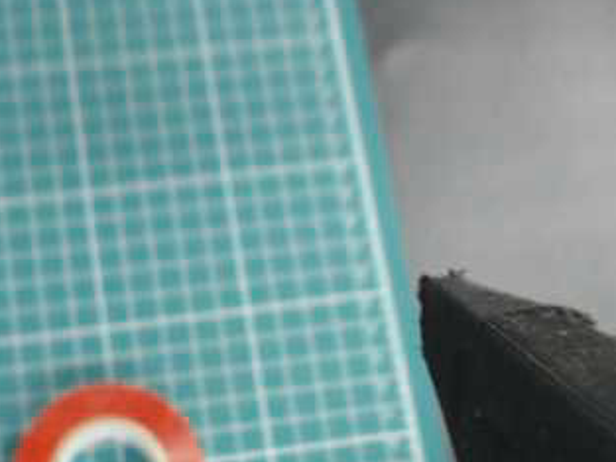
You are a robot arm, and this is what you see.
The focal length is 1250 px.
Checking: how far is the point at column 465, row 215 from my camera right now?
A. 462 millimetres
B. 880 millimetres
A

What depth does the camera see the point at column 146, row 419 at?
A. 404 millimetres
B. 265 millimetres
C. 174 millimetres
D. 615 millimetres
A

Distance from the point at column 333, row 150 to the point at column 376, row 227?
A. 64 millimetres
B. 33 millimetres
B

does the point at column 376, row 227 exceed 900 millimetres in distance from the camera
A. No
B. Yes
A

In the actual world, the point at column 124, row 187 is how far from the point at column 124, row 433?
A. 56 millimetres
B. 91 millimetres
B

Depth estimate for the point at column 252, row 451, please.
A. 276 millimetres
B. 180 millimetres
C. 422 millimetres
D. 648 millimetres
C

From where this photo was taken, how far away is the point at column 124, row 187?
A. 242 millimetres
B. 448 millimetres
B

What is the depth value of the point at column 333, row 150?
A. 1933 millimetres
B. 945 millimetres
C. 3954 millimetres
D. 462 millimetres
D

